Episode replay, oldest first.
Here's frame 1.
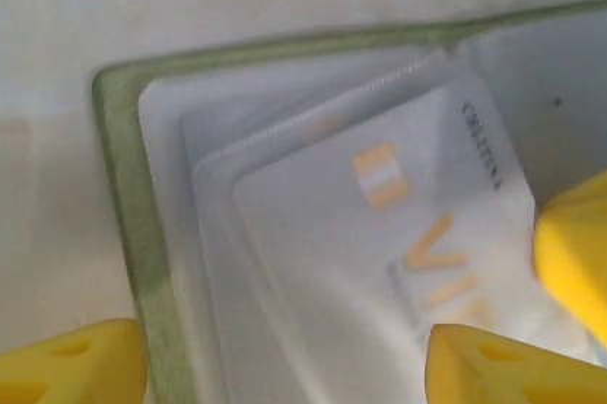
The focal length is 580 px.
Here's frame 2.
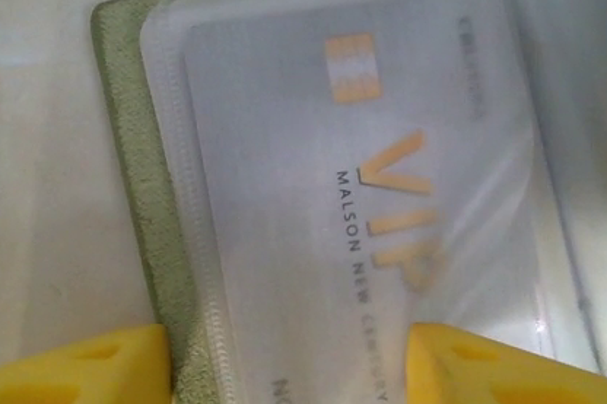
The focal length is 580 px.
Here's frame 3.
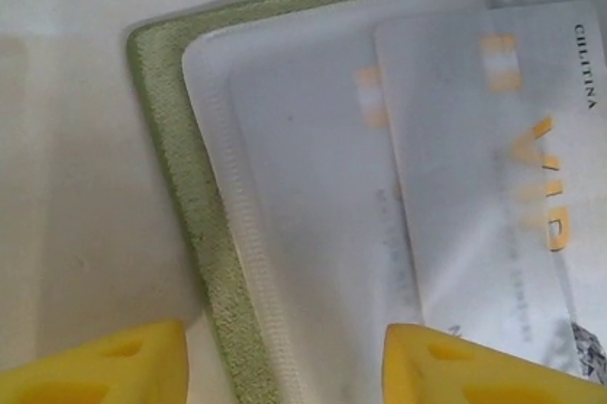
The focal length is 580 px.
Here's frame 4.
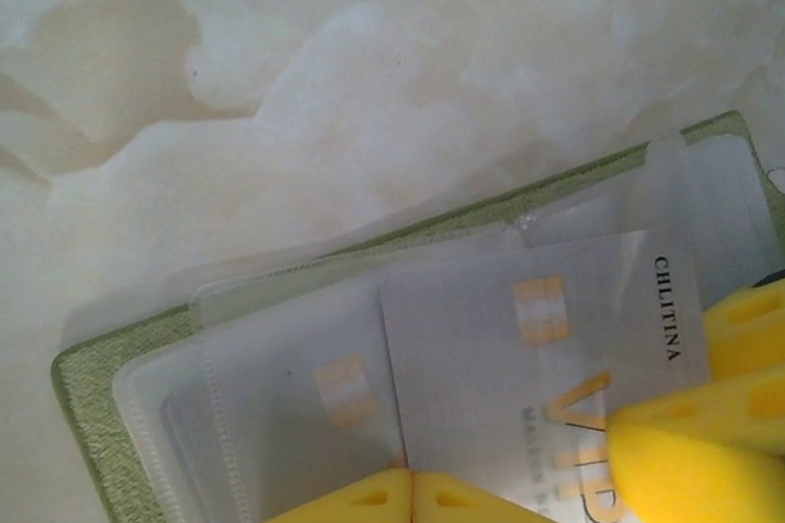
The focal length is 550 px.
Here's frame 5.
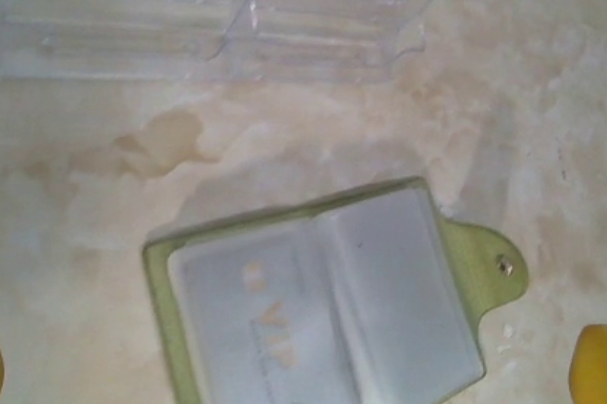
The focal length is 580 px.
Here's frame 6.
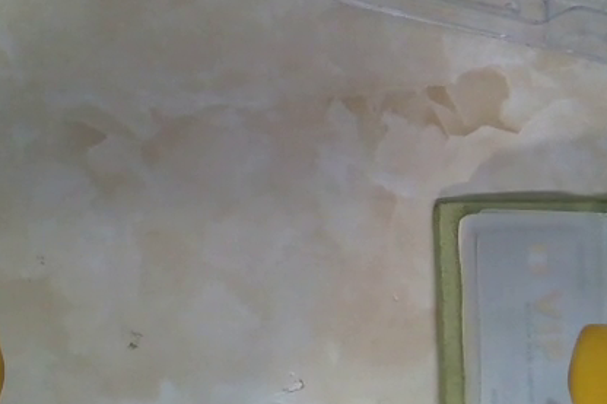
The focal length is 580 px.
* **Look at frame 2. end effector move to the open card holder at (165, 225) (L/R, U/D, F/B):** 20 millimeters to the left, 17 millimeters up, 11 millimeters forward
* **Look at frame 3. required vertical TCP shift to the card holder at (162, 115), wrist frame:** 32 millimeters up
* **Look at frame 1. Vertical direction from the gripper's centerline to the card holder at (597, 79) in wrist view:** up
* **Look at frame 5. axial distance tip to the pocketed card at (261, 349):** 99 millimeters
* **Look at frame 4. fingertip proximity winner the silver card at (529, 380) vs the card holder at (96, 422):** the silver card
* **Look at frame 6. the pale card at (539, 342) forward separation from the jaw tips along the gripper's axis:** 94 millimeters
